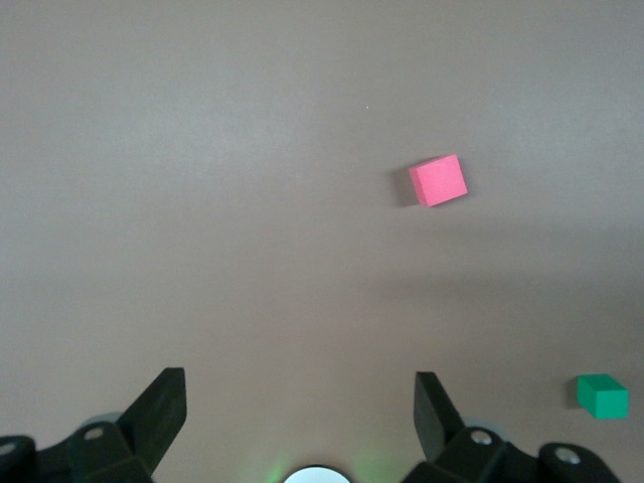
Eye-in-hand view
Next, the distance between the surface at (x=404, y=100) and the surface at (x=463, y=57). In centimetres, please. Just the number.
10.6

Distance, the surface at (x=156, y=365) to the surface at (x=536, y=293) (centimetres)? Just the number.
66.5

Is the surface at (x=463, y=57) more than 110 cm from where the picture was taken? Reply YES or NO.
NO

